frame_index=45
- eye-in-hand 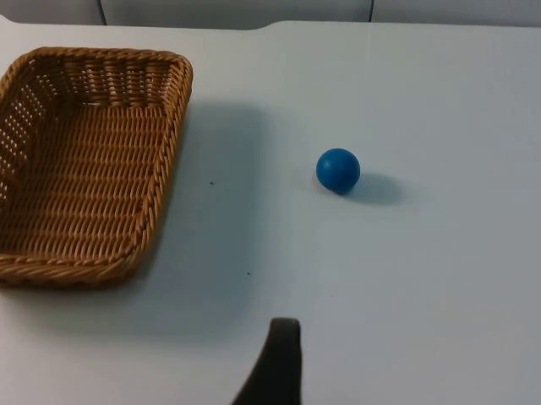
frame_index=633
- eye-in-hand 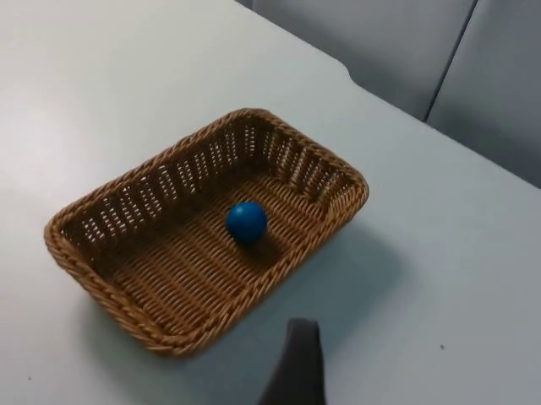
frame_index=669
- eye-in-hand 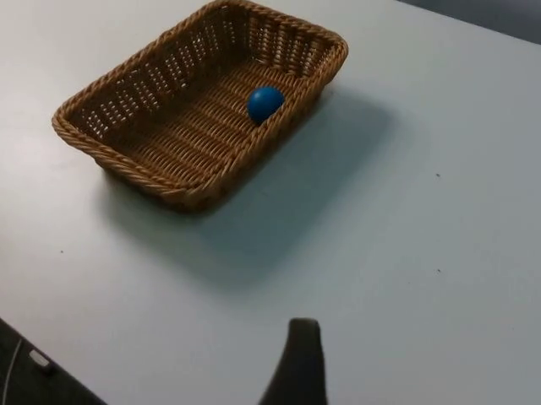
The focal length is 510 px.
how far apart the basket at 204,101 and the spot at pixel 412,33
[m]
0.317m
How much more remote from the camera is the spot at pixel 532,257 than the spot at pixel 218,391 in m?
0.074m
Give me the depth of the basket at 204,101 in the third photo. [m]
0.613m
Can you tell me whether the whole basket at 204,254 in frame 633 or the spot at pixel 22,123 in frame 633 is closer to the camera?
the whole basket at 204,254 in frame 633
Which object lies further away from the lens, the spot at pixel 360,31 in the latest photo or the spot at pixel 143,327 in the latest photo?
the spot at pixel 360,31 in the latest photo
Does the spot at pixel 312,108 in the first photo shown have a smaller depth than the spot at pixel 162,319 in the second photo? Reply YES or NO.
NO
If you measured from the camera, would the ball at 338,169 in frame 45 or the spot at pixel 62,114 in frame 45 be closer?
the ball at 338,169 in frame 45
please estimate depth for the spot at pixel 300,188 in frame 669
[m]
0.535m
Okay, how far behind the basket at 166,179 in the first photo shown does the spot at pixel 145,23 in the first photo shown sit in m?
0.320m
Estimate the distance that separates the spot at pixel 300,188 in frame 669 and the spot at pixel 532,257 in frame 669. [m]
0.226m
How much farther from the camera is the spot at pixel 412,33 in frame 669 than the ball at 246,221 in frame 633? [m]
0.197m
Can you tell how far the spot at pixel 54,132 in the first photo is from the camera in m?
0.579m
